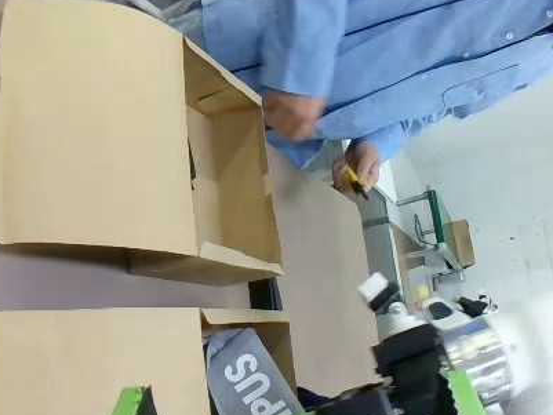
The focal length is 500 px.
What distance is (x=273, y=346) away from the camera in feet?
1.933

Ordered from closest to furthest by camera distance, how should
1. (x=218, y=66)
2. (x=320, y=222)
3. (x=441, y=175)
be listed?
1. (x=218, y=66)
2. (x=320, y=222)
3. (x=441, y=175)

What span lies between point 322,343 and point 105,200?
577mm

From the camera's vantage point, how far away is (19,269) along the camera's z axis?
0.361m

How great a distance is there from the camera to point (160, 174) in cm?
42.6

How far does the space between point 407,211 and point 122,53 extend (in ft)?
6.794

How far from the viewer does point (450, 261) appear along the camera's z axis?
242.0 centimetres

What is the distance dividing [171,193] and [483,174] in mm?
3827

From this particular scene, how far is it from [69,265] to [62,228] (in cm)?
7.5

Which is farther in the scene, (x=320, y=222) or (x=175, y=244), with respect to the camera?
(x=320, y=222)

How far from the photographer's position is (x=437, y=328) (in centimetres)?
44.2

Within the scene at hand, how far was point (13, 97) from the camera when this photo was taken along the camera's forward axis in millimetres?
351

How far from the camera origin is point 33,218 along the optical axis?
1.106ft

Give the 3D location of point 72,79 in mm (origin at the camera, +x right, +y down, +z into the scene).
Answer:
(-171, -111, 390)

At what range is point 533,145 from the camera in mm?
3694

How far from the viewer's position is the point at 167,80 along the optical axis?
0.464 meters

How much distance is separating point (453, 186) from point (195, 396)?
3.829m

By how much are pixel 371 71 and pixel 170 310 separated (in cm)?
54.6

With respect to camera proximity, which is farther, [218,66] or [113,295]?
[218,66]

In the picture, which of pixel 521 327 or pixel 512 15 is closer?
pixel 521 327

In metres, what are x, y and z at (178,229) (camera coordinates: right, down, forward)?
(-0.085, 0.018, 0.428)

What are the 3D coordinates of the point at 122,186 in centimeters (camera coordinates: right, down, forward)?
(-12.5, -1.8, 39.2)

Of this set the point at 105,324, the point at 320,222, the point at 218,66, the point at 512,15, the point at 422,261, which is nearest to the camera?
the point at 105,324
